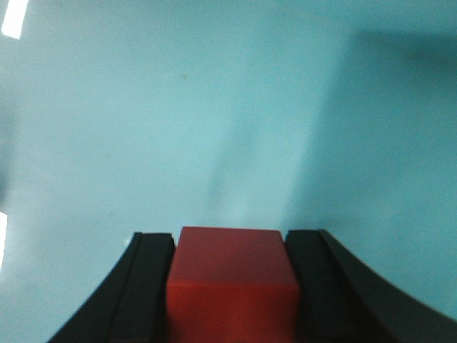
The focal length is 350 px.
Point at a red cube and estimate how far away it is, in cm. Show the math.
Location: (233, 289)
Opposite edges: (167, 285), (298, 285)
Apparent size = 298 - 167 = 131 px
True size ≈ 3.3 cm
Depth = focal length * true size / apparent size = 350 * 3.3 / 131 = 8.8 cm
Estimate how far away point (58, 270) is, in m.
0.162
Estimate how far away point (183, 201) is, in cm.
15.7
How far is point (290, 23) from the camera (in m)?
0.142
